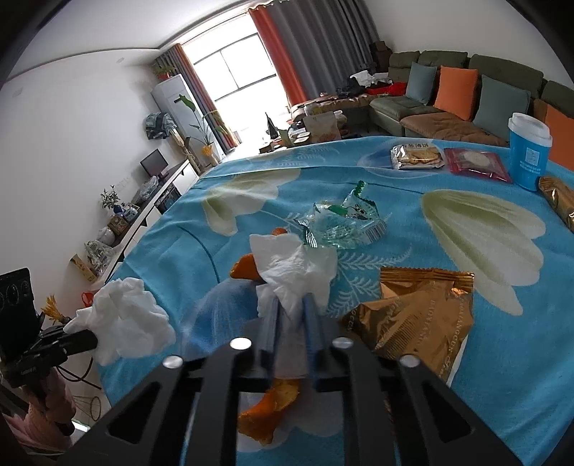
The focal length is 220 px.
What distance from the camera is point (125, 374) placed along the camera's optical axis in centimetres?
14.5

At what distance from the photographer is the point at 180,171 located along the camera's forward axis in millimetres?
2366

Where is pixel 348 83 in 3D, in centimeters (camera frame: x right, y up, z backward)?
(69.6, 193.1, -197.3)

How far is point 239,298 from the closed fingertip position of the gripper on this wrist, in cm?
5.6

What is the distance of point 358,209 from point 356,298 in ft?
0.220

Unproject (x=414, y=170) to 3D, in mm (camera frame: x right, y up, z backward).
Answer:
(135, 85, -199)

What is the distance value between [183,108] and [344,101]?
2264 millimetres

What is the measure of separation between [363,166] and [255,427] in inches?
10.13

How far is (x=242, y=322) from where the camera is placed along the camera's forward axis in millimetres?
151

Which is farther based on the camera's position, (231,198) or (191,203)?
(191,203)

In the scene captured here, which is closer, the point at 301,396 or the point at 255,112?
the point at 301,396

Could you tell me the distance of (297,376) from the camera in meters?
0.100

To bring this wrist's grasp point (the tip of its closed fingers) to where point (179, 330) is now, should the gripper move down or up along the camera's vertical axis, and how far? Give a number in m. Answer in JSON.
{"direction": "down", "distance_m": 0.033}

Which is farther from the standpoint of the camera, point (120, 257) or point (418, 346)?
point (120, 257)

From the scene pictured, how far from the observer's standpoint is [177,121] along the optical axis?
8.210ft

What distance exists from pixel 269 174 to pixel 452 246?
0.254 metres

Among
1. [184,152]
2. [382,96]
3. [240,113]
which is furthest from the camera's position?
[240,113]

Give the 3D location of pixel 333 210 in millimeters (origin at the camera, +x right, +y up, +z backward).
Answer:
(33, 29, -159)

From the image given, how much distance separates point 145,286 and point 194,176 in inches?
113.19

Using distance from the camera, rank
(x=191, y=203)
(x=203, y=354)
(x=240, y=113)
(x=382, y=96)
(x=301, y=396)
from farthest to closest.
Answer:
1. (x=240, y=113)
2. (x=382, y=96)
3. (x=191, y=203)
4. (x=203, y=354)
5. (x=301, y=396)

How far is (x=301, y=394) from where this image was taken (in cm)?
10.2

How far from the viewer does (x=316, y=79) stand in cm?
260.3

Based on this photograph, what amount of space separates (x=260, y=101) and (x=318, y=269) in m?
3.943

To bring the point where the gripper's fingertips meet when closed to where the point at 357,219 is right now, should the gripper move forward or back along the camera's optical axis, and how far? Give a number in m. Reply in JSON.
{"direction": "forward", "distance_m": 0.027}

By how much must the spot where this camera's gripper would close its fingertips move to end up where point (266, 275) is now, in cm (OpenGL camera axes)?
(-1.5, 2.0, -0.8)

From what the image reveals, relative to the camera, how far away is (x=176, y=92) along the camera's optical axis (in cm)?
229.7

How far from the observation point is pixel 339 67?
2.428 meters
